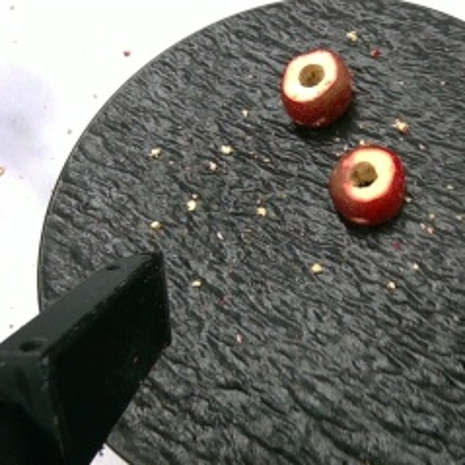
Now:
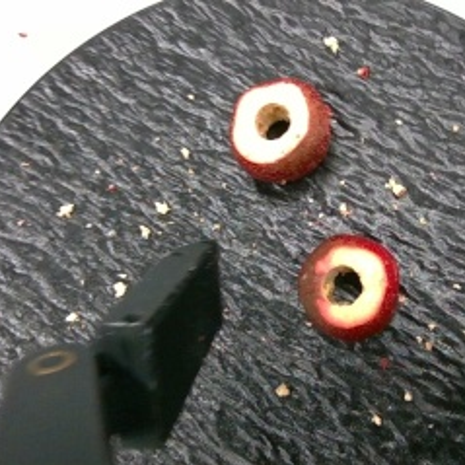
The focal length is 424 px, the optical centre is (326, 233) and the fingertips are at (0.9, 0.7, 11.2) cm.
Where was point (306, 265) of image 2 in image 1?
[336, 165]
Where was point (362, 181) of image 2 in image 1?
[376, 124]
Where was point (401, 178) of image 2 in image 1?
[404, 119]
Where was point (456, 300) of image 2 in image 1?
[451, 197]
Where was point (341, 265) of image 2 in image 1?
[361, 162]
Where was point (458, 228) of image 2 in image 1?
[449, 152]
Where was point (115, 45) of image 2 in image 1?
[199, 44]
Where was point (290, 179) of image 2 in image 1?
[323, 122]
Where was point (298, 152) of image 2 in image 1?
[329, 93]
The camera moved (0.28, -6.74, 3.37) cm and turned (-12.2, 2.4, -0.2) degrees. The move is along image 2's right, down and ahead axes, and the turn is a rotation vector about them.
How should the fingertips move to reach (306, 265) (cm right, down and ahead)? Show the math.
In image 1: (336, 165)
Lens distortion: small
Without the rotation = (336, 165) rotated by (12.2, -2.4, 0.2) degrees = (319, 68)
Shift in y = 68 - 265 = -197 px
Pixels from centre = 68 - 233 = -165 px
Depth = (focal length * move down - pixels from centre * move ahead) / shift = (424 * (-6.74) - (-165) * 3.37) / (-197) = (-2857.76 - (-556.05)) / (-197) = -2301.71 / (-197) = 11.7 cm
Right of the camera = (x - centre x) * depth / focal length = (306 - 326) * 11.7 / 424 = -0.6 cm
Down from the camera = (y - centre y) * depth / focal length = (265 - 233) * 11.7 / 424 = 0.9 cm
From the fingertips = (right, down, depth) - fingertips = (-0.6, 0.9, 11.7) - (0.9, 0.7, 11.2) = (-1.5, 0.2, 0.5) cm
Between the fingers? yes
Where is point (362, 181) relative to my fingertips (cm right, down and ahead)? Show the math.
In image 1: (376, 124)
Lens distortion: small
Without the rotation = (376, 124) rotated by (12.2, -2.4, 0.2) degrees = (362, 21)
Shift in y = 21 - 181 = -160 px
Pixels from centre = 21 - 233 = -212 px
Depth = (focal length * move down - pixels from centre * move ahead) / shift = (424 * (-6.74) - (-212) * 3.37) / (-160) = (-2857.76 - (-714.44)) / (-160) = -2143.32 / (-160) = 13.4 cm
Right of the camera = (x - centre x) * depth / focal length = (362 - 326) * 13.4 / 424 = 1.1 cm
Down from the camera = (y - centre y) * depth / focal length = (181 - 233) * 13.4 / 424 = -1.6 cm
From the fingertips = (right, down, depth) - fingertips = (1.1, -1.6, 13.4) - (0.9, 0.7, 11.2) = (0.2, -2.3, 2.2) cm
Between the fingers? no
